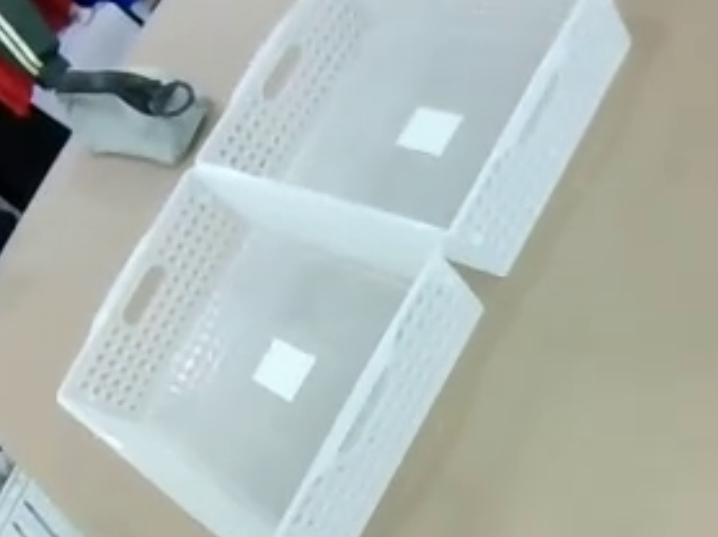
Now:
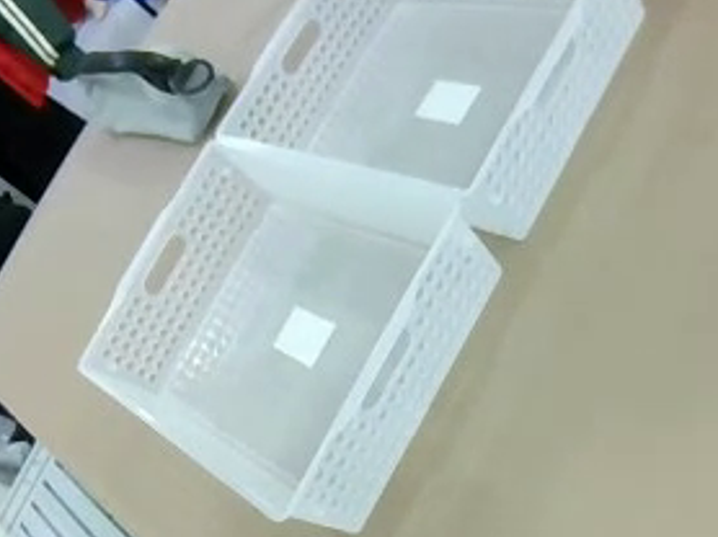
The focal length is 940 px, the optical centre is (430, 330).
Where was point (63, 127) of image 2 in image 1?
[47, 135]
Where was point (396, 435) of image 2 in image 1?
[375, 475]
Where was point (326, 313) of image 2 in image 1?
[306, 346]
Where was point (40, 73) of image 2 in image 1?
[23, 81]
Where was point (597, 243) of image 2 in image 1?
[580, 282]
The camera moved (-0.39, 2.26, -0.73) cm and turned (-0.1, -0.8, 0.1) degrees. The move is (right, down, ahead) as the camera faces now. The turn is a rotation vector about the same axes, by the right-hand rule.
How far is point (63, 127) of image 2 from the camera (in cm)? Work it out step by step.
In image 1: (47, 135)
Lens distortion: too large to triangulate
Depth: about 210.1 cm
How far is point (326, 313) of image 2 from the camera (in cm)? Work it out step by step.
In image 1: (306, 346)
Lens distortion: small
Without the rotation = (306, 346) rotated by (0.1, 0.8, -0.1) degrees = (319, 345)
Parallax in y = 345 - 313 = 32 px
Pixels from centre = 345 - 330 = 15 px
Depth = (focal length * move down - pixels from centre * move ahead) / parallax = (940 * 2.26 - 15 * (-0.73)) / 32 = (2124.4 - (-10.95)) / 32 = 2135.35 / 32 = 66.7 cm
